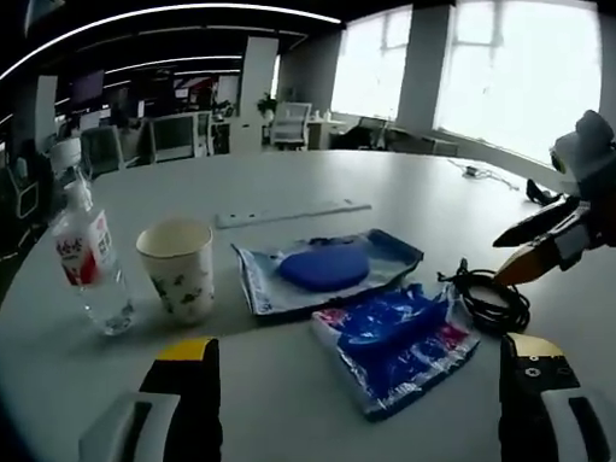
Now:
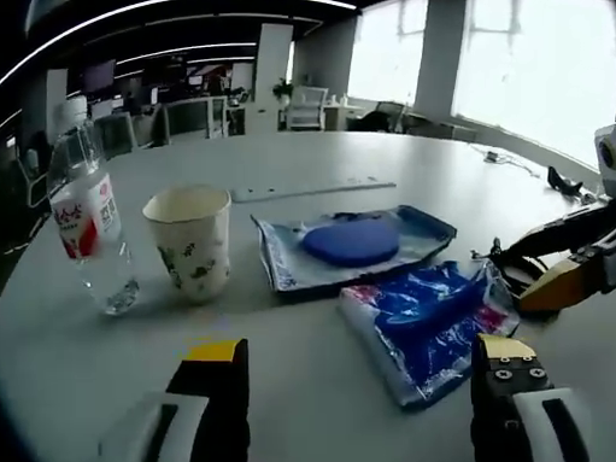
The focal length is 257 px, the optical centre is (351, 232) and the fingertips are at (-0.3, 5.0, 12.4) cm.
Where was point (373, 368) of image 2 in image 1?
[340, 384]
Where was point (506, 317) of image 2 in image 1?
[468, 335]
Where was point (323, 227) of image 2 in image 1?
[299, 253]
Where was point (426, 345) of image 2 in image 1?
[387, 362]
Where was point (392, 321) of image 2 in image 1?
[354, 342]
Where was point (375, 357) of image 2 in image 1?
[341, 374]
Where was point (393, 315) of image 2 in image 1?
[353, 337]
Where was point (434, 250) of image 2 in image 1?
[401, 273]
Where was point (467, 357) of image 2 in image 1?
[427, 371]
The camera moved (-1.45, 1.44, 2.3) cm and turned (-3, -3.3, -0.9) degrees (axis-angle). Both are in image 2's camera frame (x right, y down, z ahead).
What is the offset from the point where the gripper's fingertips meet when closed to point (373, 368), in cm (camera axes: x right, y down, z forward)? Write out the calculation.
In image 1: (340, 384)
Lens distortion: too large to triangulate
Depth by eye ≈ 15.4 cm
Right of the camera ≈ 1.5 cm
Down from the camera ≈ 9.1 cm
Offset = (right, down, depth) − fingertips = (1.5, 9.1, 15.4) − (-0.3, 5.0, 12.4) = (1.8, 4.1, 3.0) cm
If I closed now, would that point be between the fingertips? no
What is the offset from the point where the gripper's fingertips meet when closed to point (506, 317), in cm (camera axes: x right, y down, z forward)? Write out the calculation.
In image 1: (468, 335)
Lens distortion: too large to triangulate
Depth by eye ≈ 18.9 cm
Right of the camera ≈ 13.8 cm
Down from the camera ≈ 7.6 cm
Offset = (right, down, depth) − fingertips = (13.8, 7.6, 18.9) − (-0.3, 5.0, 12.4) = (14.1, 2.6, 6.5) cm
If I closed now, would that point be between the fingertips? no
